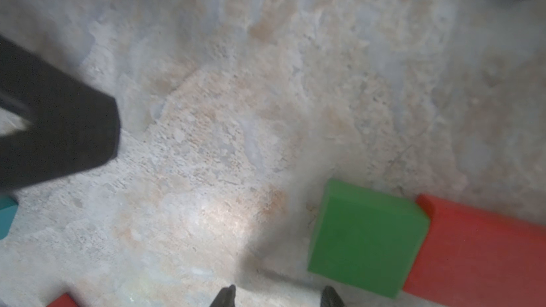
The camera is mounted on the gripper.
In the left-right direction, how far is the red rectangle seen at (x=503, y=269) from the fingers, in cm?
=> Compared with the fingertips, the red rectangle seen at (x=503, y=269) sits off to the side by 6.8 cm to the right.
